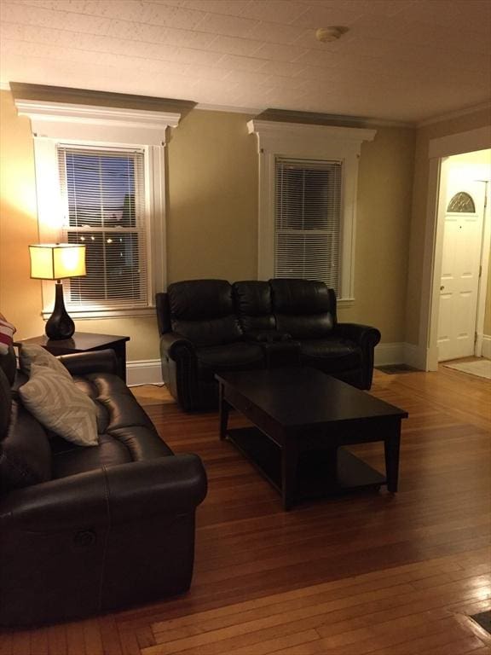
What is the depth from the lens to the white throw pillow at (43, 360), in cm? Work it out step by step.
Edges: (20, 363), (68, 371)
True size across the line of sight: about 26.1 cm
Size in pixels = sqrt((68 - 20)^2 + (371 - 363)^2) = 49 px
Focal length: about 530 px
Distance from the camera = focal length * true size / size in pixels = 530 * 26.1 / 49 = 282.3 cm
